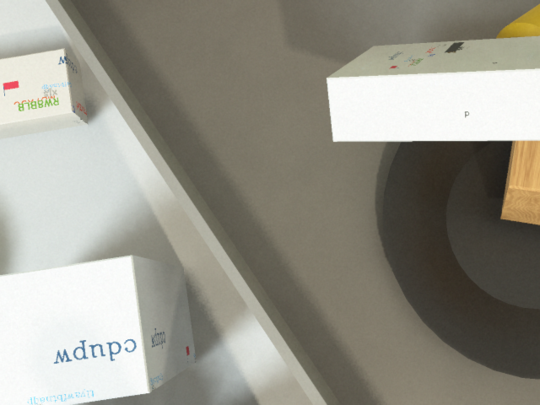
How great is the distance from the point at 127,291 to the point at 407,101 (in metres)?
0.169

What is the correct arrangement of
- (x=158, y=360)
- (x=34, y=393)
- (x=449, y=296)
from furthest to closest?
(x=449, y=296), (x=158, y=360), (x=34, y=393)

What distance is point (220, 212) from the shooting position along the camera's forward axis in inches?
20.64

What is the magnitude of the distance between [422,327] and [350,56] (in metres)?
0.196

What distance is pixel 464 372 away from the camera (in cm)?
50.5

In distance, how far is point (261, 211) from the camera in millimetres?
523

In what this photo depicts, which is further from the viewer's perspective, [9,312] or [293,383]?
[293,383]

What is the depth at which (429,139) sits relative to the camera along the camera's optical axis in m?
0.386

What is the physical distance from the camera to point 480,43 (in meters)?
0.432

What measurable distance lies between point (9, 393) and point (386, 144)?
0.977 feet

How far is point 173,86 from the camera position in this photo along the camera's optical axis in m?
0.537

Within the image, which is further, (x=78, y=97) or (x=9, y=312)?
(x=78, y=97)

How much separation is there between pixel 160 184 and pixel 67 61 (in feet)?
0.344

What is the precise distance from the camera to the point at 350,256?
517mm

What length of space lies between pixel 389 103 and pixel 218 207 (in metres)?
0.177

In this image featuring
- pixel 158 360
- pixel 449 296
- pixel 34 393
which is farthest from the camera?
pixel 449 296

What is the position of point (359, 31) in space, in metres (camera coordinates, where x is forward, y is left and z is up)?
(0.537, -0.064, 0.122)

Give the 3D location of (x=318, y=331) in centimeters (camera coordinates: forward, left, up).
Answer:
(51.2, -3.3, -8.8)

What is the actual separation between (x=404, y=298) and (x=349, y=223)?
63 mm

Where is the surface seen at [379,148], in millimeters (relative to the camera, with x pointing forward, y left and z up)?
(526, -76, 38)

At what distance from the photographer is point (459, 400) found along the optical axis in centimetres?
50.3

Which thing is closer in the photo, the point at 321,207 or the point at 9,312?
the point at 9,312

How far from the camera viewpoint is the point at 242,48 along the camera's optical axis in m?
0.538
